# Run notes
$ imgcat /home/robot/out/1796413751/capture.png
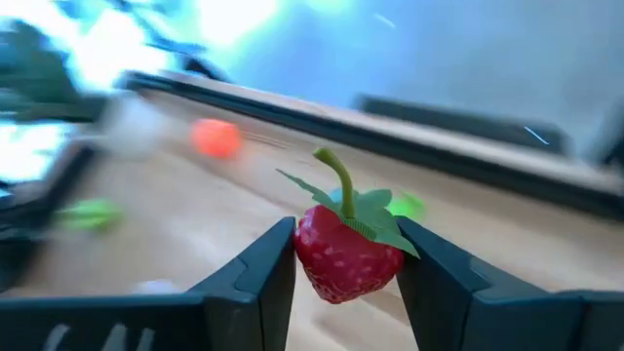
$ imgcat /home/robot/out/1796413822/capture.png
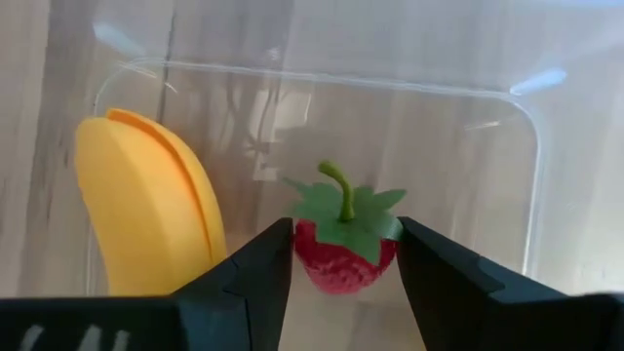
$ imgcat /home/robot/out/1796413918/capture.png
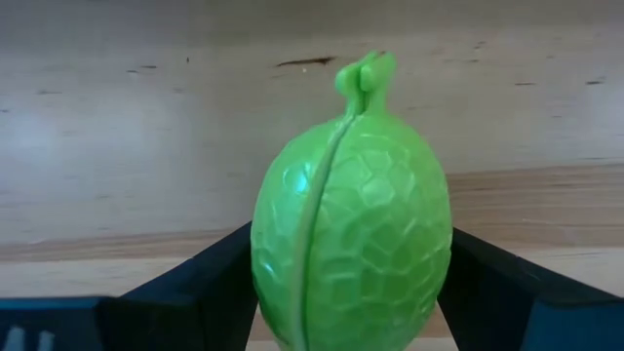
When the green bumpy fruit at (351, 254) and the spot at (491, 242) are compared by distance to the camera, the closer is the green bumpy fruit at (351, 254).
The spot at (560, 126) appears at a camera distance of 105 mm.
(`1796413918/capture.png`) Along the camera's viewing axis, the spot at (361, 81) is 77 mm out.
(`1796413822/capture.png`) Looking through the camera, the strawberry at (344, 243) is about 91 mm away.
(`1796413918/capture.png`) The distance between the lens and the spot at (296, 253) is 69 mm.
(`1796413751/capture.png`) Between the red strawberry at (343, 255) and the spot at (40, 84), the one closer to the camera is the red strawberry at (343, 255).
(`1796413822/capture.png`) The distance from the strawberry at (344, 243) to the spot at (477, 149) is 78 mm.
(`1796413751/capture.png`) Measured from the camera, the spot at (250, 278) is 65 mm away.
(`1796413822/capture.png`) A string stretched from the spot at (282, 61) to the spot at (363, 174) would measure 55 mm.
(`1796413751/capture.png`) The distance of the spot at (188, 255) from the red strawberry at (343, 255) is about 370 mm.
